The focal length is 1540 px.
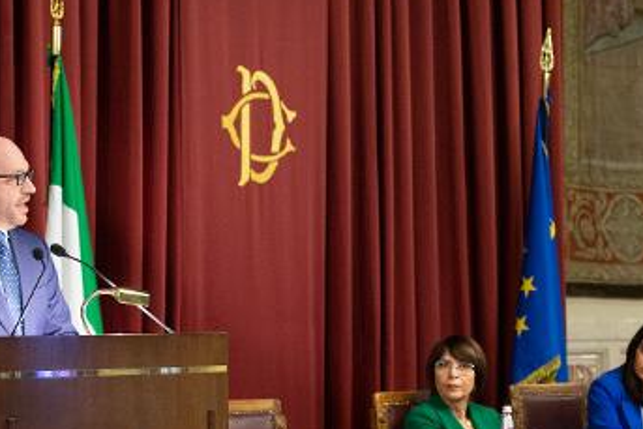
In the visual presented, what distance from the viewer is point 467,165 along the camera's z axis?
720 cm

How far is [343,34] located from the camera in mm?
6738

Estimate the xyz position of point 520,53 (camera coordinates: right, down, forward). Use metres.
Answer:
(0.94, -0.76, 7.27)

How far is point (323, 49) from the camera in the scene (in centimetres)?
667

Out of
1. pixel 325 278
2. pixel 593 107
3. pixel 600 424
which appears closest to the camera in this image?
pixel 600 424

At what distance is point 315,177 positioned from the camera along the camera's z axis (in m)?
6.62

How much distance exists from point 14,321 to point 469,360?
6.32ft

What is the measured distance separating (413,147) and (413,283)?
2.08ft

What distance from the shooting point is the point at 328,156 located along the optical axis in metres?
6.75

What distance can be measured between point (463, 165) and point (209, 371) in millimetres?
3606

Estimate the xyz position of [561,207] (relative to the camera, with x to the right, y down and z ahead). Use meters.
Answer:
(1.12, -0.04, 7.19)

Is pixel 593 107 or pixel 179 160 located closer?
pixel 179 160

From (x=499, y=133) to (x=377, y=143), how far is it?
0.72 metres

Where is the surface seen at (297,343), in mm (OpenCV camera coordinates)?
(-103, 546, 6483)

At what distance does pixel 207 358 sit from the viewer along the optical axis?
3.60 m

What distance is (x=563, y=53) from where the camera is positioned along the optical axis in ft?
25.8

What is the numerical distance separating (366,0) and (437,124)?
685mm

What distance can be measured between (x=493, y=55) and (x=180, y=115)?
176 cm

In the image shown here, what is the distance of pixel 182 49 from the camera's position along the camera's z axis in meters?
6.24

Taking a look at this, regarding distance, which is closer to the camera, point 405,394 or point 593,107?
point 405,394

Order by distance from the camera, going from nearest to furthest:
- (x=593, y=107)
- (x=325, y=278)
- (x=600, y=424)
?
(x=600, y=424) < (x=325, y=278) < (x=593, y=107)

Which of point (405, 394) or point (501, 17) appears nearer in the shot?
point (405, 394)

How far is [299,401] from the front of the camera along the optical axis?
6468 mm
